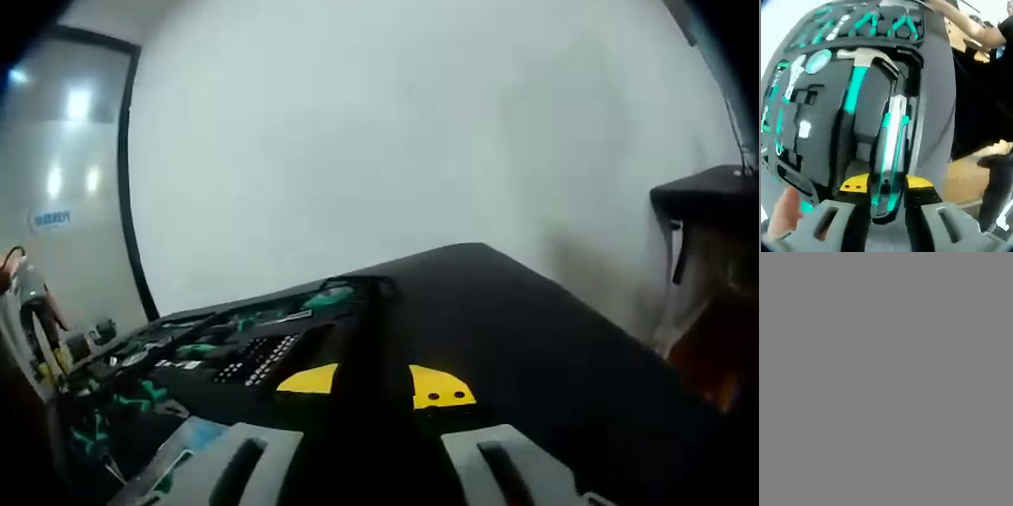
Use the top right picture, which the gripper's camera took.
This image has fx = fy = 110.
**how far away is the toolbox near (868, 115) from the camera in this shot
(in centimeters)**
about 13.2 cm

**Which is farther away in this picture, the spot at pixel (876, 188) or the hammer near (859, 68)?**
the hammer near (859, 68)

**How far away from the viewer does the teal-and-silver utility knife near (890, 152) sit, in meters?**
about 0.124 m

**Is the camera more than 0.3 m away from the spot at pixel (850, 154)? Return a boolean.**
false

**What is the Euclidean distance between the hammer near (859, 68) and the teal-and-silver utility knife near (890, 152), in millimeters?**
about 123 mm

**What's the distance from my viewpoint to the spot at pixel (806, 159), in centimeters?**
about 12.7 cm

